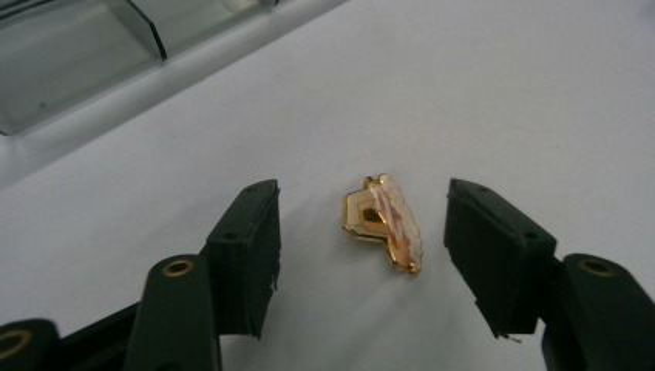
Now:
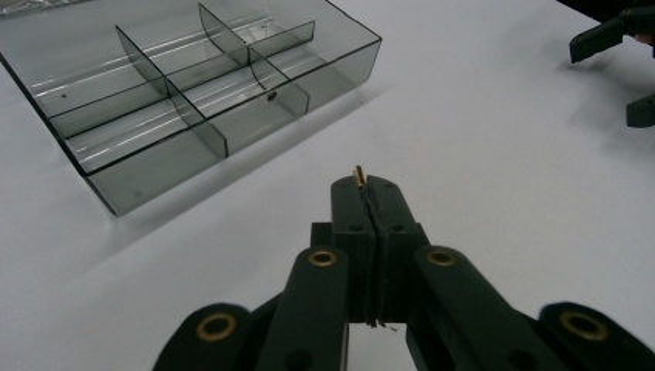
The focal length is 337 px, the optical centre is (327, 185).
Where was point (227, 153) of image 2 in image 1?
[163, 49]
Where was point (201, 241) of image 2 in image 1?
[129, 169]
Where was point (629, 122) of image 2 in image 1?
out of view
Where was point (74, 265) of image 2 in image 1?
out of view
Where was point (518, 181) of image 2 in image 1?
[570, 91]
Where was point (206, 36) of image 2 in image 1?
out of view
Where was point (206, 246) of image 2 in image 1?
[135, 175]
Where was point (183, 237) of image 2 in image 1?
[105, 163]
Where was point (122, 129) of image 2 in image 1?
[25, 21]
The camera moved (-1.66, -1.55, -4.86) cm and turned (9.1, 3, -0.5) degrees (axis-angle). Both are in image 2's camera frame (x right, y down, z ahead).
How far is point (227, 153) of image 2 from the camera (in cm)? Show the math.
Same point in image 1: (163, 49)
Lens distortion: small
With the camera's turn undone = (163, 49) rotated by (-9.1, -3, 0.5) degrees = (150, 104)
Shift in x = 150 − 227 = -77 px
Pixels from centre = 150 − 327 = -177 px
Depth = (focal length × move right − pixels from centre × move ahead) / shift = (337 × (-1.66) − (-177) × (-4.86)) / (-77) = (-559.42 − 860.22) / (-77) = -1419.64 / (-77) = 18.4 cm
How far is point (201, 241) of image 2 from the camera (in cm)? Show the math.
Same point in image 1: (129, 169)
Lens distortion: small
With the camera's turn undone = (129, 169) rotated by (-9.1, -3, 0.5) degrees = (103, 221)
Shift in x = 103 − 201 = -98 px
Pixels from centre = 103 − 327 = -224 px
Depth = (focal length × move right − pixels from centre × move ahead) / shift = (337 × (-1.66) − (-224) × (-4.86)) / (-98) = (-559.42 − 1088.64) / (-98) = -1648.06 / (-98) = 16.8 cm
